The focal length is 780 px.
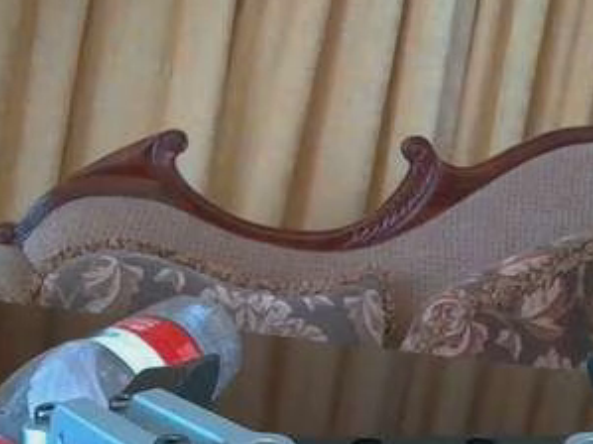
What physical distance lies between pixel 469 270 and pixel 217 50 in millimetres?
968

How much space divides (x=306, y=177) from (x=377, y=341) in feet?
2.751

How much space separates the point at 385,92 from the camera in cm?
229.3

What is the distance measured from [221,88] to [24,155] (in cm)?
57.9

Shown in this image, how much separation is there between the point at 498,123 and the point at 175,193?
3.660ft

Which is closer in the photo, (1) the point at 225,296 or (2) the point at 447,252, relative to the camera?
(1) the point at 225,296

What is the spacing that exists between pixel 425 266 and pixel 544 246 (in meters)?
0.271

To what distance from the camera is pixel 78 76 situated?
2.228 metres

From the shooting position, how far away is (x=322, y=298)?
162.2 cm

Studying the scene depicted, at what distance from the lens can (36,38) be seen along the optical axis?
86.83 inches

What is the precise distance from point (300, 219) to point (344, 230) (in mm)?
535

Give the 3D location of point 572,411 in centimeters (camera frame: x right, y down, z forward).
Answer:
(19.5, 13.4, 54.3)

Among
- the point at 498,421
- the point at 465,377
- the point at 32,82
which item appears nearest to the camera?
the point at 498,421

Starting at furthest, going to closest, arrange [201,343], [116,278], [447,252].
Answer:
1. [447,252]
2. [116,278]
3. [201,343]

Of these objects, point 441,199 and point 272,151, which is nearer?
point 441,199

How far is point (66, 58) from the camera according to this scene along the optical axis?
2205 mm

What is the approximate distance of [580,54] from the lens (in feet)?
7.822

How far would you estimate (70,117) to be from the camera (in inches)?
88.28

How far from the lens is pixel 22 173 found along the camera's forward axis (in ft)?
7.419

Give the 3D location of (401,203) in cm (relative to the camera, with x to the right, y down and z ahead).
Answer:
(24.9, -4.5, 182.9)

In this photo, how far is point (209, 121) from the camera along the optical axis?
2239 millimetres

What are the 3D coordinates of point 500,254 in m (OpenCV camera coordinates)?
(0.466, 0.074, 1.755)

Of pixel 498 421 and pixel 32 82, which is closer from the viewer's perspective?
pixel 498 421
